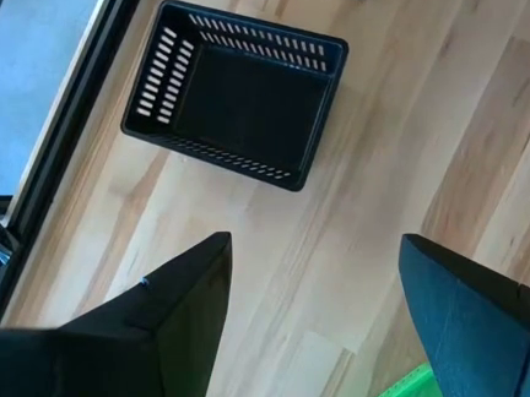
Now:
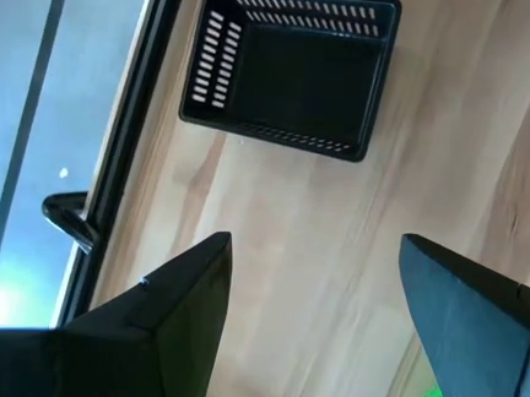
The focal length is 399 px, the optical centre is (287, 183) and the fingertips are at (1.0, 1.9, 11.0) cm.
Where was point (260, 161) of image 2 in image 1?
[201, 181]
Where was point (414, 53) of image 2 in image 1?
[357, 91]
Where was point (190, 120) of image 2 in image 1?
[133, 134]
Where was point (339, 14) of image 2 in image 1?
[290, 46]
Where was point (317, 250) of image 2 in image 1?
[251, 273]
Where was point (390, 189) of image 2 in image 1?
[326, 218]
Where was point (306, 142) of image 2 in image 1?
[247, 167]
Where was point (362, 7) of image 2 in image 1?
[312, 44]
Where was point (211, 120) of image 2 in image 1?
[154, 136]
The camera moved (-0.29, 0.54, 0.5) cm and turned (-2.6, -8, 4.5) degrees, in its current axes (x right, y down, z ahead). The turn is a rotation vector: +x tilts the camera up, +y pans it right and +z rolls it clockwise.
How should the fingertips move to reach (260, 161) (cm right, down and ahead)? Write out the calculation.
In image 1: (201, 181)
Lens distortion: small
With the camera's turn undone = (201, 181) rotated by (2.6, 8, -4.5) degrees = (257, 168)
Parallax in y = 168 - 161 = 7 px, too small to triangulate
Depth by eye ≈ 36.0 cm
Right of the camera = (x - centre x) * depth / focal length = (260 - 287) * 36.0 / 399 = -2.4 cm
Down from the camera = (y - centre y) * depth / focal length = (161 - 183) * 36.0 / 399 = -2.0 cm
Offset = (right, down, depth) - fingertips = (-2.4, -2.0, 36.0) - (1.0, 1.9, 11.0) = (-3.4, -3.9, 25.0) cm
Between the fingers? no
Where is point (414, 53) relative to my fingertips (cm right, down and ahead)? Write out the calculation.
In image 1: (357, 91)
Lens distortion: small
With the camera's turn undone = (357, 91) rotated by (2.6, 8, -4.5) degrees = (409, 60)
Parallax in y = 60 - 53 = 7 px, too small to triangulate
Depth by eye ≈ 31.3 cm
Right of the camera = (x - centre x) * depth / focal length = (414 - 287) * 31.3 / 399 = 10.0 cm
Down from the camera = (y - centre y) * depth / focal length = (53 - 183) * 31.3 / 399 = -10.2 cm
Offset = (right, down, depth) - fingertips = (10.0, -10.2, 31.3) - (1.0, 1.9, 11.0) = (9.0, -12.1, 20.3) cm
Between the fingers? no
